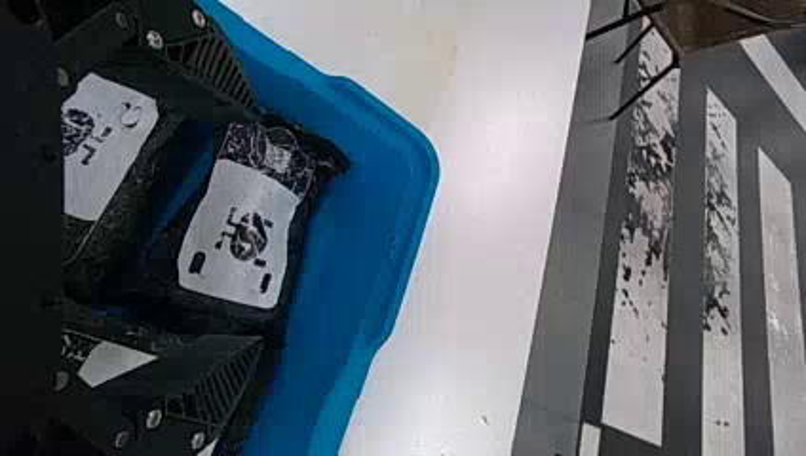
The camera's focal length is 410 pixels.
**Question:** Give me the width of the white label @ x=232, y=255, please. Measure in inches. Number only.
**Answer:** 1.9

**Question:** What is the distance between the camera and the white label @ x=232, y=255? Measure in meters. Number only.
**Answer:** 0.203

